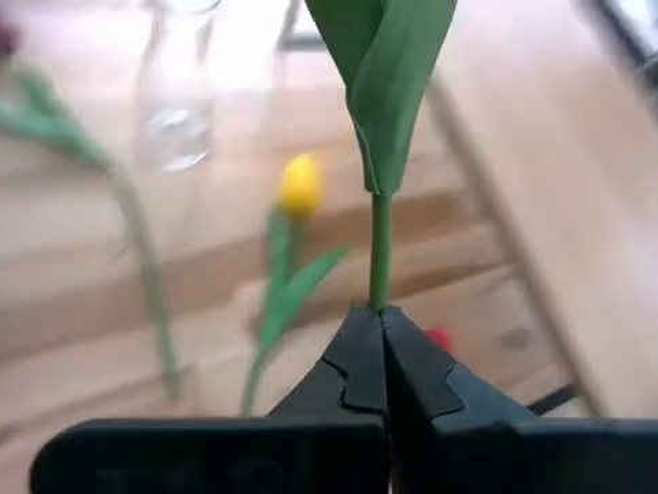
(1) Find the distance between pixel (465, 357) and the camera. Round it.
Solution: Somewhere near 0.36 meters.
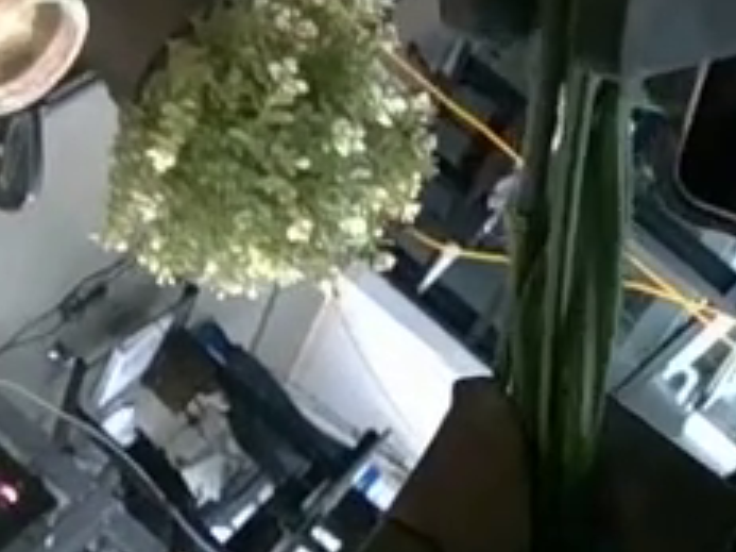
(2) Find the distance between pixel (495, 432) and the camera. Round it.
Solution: Somewhere near 0.09 meters.
